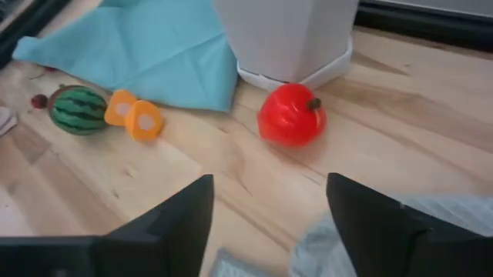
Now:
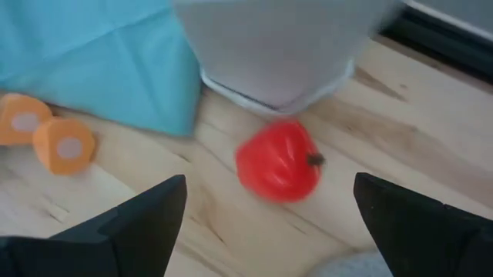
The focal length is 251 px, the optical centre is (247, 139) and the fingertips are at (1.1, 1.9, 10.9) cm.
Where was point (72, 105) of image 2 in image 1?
[153, 98]
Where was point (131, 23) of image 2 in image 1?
[195, 45]
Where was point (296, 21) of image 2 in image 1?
out of view
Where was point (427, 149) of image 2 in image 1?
[432, 110]
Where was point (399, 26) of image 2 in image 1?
[397, 21]
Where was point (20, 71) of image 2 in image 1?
[124, 80]
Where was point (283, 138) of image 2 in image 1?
[288, 92]
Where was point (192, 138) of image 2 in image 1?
[230, 116]
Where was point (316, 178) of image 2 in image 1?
[318, 122]
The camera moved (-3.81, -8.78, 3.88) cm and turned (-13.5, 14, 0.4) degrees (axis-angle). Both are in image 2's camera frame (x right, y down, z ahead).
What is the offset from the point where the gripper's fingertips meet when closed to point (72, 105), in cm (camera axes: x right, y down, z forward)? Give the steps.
Same point in image 1: (153, 98)
Lens distortion: small
Without the rotation = (153, 98) rotated by (13.5, -14, -0.4) degrees = (62, 23)
Parallax in y = 23 − 105 = -82 px
Pixels from centre = 23 − 139 = -116 px
Depth = (focal length × move down − pixels from centre × move ahead) / parallax = (251 × (-8.78) − (-116) × 3.88) / (-82) = (-2203.78 − (-450.08)) / (-82) = -1753.7 / (-82) = 21.4 cm
Right of the camera ≈ -15.1 cm
Down from the camera ≈ -3.0 cm
From the fingertips = (right, down, depth) − fingertips = (-15.1, -3.0, 21.4) − (1.1, 1.9, 10.9) = (-16.2, -4.9, 10.5) cm
Between the fingers? no
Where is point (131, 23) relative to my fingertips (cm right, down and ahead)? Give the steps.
Same point in image 1: (195, 45)
Lens distortion: small
Without the rotation = (195, 45) rotated by (13.5, -14, -0.4) degrees = (112, -44)
Parallax in y = -44 − 23 = -67 px
Pixels from centre = -44 − 139 = -183 px
Depth = (focal length × move down − pixels from centre × move ahead) / parallax = (251 × (-8.78) − (-183) × 3.88) / (-67) = (-2203.78 − (-710.04)) / (-67) = -1493.74 / (-67) = 22.3 cm
Right of the camera ≈ -10.4 cm
Down from the camera ≈ -10.4 cm
From the fingertips = (right, down, depth) − fingertips = (-10.4, -10.4, 22.3) − (1.1, 1.9, 10.9) = (-11.5, -12.3, 11.4) cm
Between the fingers? no
